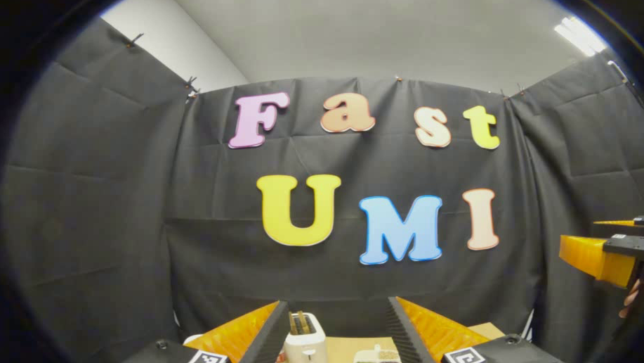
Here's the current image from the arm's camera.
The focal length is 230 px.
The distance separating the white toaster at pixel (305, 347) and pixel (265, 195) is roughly 0.702 metres.
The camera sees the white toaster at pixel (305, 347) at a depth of 0.493 metres.
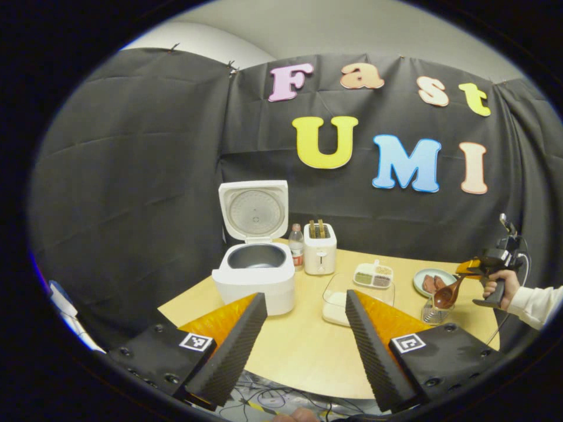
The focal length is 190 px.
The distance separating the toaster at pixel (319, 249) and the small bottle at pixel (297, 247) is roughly 0.108 metres.
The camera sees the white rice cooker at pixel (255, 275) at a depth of 0.499 metres.
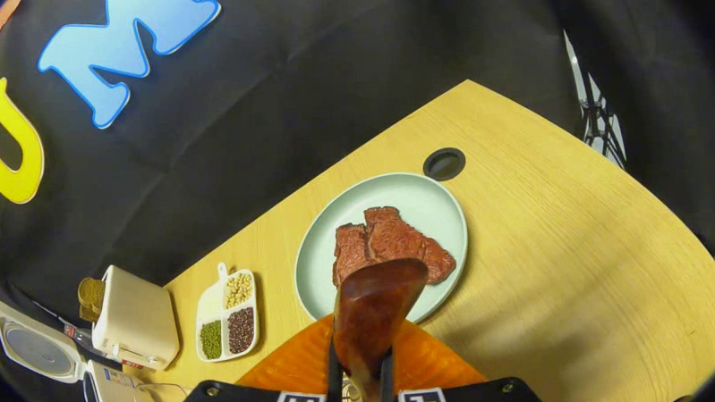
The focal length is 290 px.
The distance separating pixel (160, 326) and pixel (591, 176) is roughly 0.688 metres.
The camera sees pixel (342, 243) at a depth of 0.329 metres.
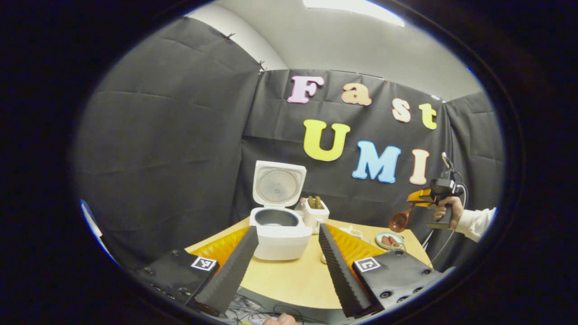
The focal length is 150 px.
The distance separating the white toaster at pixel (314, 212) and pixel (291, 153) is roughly 0.571 metres.
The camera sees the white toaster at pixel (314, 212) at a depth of 0.753 metres.
